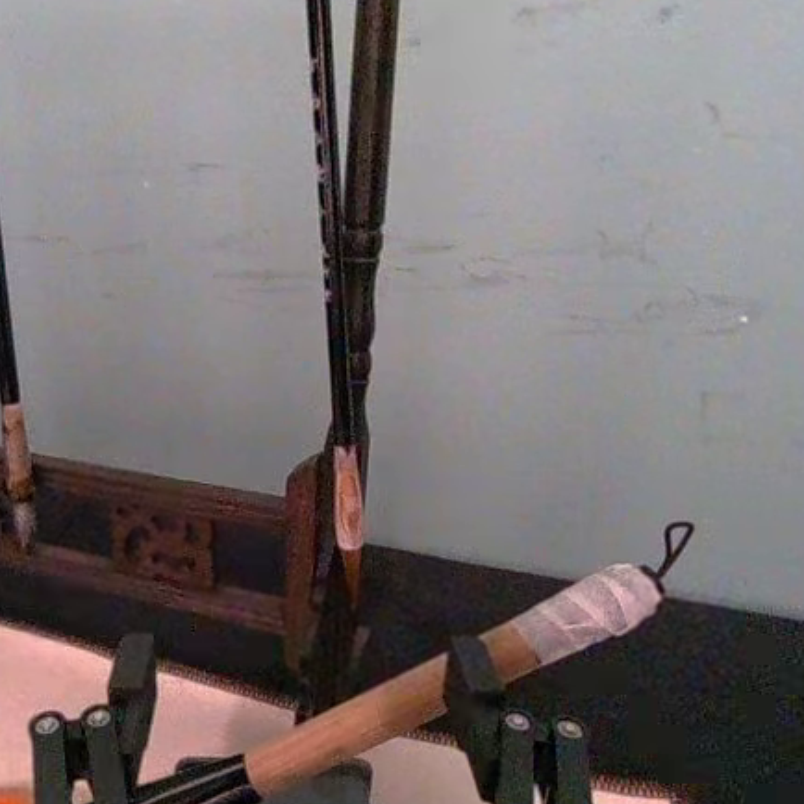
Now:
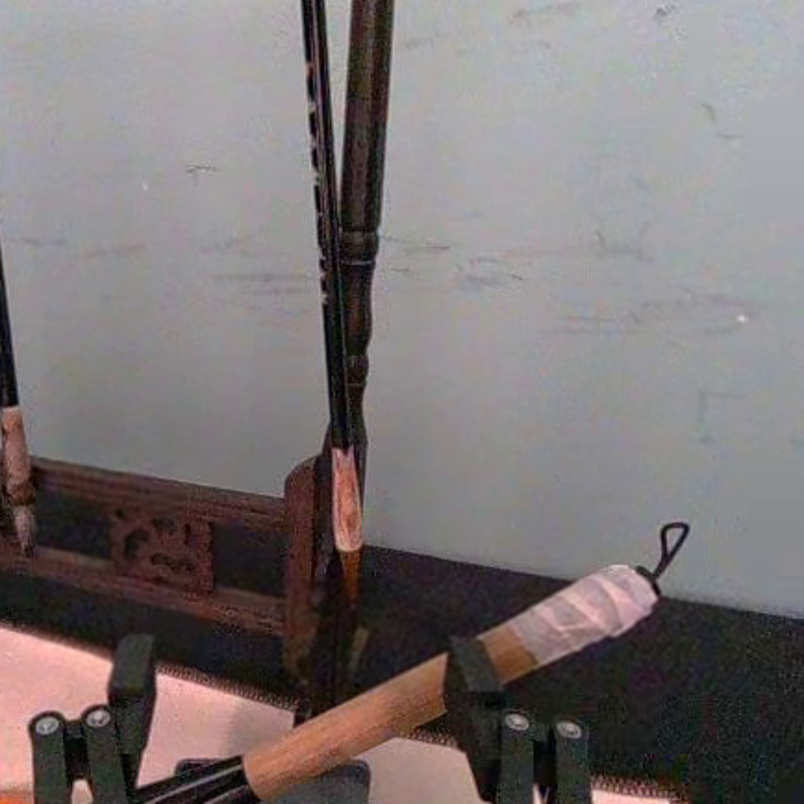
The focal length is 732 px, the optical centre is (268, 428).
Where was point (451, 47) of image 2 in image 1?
[454, 45]
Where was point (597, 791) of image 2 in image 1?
[598, 792]
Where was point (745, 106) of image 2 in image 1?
[749, 106]
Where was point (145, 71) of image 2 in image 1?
[147, 68]
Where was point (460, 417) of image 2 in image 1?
[461, 417]
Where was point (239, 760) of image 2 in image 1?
[240, 759]
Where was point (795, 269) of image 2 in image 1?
[798, 270]
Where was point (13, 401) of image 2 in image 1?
[15, 398]
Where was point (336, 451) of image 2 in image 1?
[338, 449]
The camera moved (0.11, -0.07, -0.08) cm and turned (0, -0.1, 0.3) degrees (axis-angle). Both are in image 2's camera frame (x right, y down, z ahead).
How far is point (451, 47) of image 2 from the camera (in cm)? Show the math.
Match in image 1: (454, 45)
Lens distortion: small
Corrected for the turn = (454, 45) rotated by (0, 0.1, -0.3) degrees = (453, 44)
Parallax in y = 44 - 47 = -3 px, too small to triangulate
Estimated depth ≈ 34.6 cm
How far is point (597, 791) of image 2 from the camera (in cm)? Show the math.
Match in image 1: (598, 792)
Lens distortion: small
Corrected for the turn = (598, 792) rotated by (0, 0.1, -0.3) degrees = (601, 791)
Parallax in x = 601 - 597 = 4 px, too small to triangulate
Estimated depth ≈ 27.8 cm
